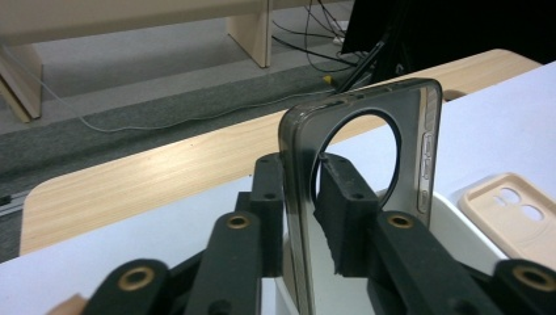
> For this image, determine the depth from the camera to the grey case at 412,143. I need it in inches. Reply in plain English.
Somewhere near 5.0 inches.
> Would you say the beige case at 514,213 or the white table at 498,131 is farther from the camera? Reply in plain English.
It's the white table.
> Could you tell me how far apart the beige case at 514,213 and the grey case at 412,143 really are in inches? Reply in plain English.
They're about 8.2 inches apart.
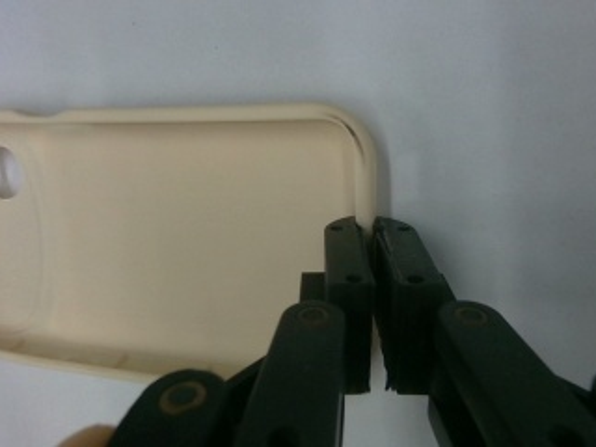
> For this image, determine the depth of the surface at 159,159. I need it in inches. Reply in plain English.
Somewhere near 4.5 inches.
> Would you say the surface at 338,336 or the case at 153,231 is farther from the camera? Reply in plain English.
It's the case at 153,231.
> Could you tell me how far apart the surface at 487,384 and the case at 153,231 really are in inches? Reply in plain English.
They're about 3.9 inches apart.
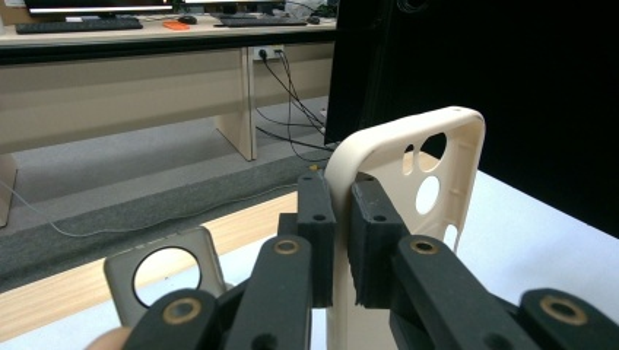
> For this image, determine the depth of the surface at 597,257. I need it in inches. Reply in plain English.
Somewhere near 17.8 inches.
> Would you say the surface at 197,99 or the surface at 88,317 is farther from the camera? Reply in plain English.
It's the surface at 197,99.
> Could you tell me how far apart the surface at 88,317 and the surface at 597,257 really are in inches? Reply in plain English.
They're about 26.3 inches apart.
